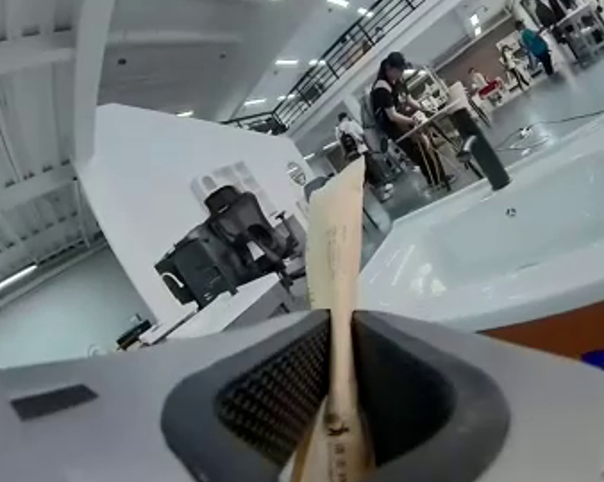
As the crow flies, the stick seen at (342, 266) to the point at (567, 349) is 0.28 m.
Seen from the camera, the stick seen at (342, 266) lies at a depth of 0.12 m.
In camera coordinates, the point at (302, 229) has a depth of 4.54 m.
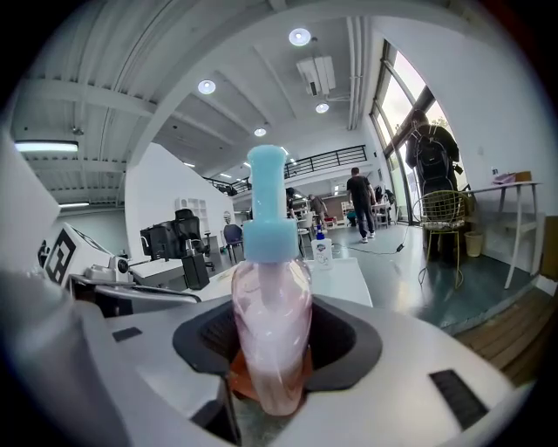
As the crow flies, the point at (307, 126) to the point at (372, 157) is 3.43 m.
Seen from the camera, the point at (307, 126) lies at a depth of 5.44 m.
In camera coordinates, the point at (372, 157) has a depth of 4.25 m.
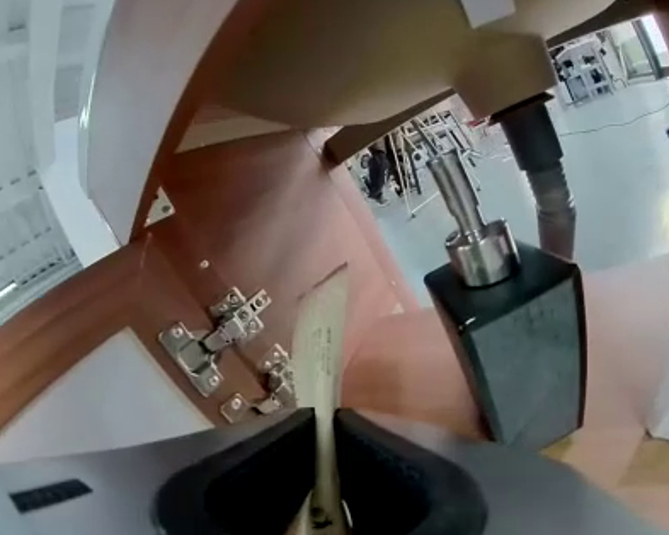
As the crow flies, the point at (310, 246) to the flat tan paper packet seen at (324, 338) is 0.23 m.
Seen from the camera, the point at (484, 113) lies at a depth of 0.15 m.
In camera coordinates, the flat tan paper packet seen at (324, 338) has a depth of 0.12 m.
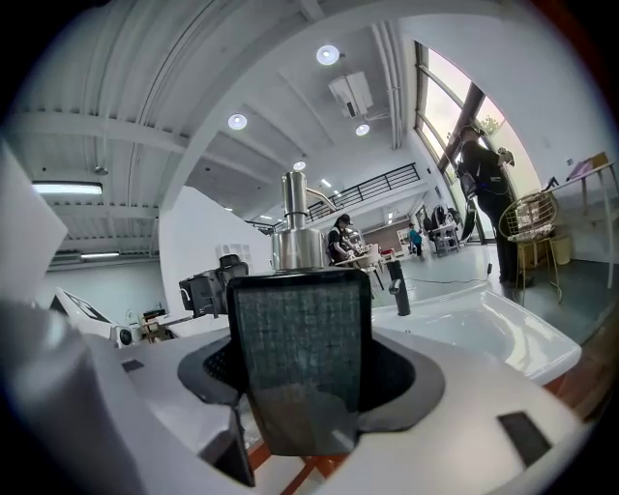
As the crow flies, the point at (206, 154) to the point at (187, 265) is 4.82 m.
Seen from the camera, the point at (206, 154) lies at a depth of 4.37 m.
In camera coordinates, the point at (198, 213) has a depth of 3.15 m.
